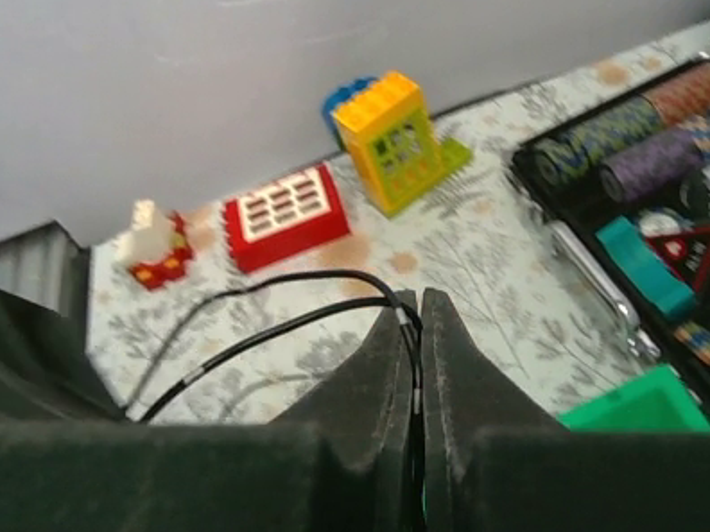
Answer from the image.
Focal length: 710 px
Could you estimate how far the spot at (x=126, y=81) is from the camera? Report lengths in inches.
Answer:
24.9 inches.
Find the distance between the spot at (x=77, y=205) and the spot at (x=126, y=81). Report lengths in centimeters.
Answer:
I get 14.8 centimeters.
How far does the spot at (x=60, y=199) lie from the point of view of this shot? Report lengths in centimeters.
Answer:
Its depth is about 70.3 centimeters.
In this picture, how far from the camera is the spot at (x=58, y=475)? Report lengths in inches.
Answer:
Depth: 1.4 inches.
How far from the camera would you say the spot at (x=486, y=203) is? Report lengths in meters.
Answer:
0.580 meters from the camera.
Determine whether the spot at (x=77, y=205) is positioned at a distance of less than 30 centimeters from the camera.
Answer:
no
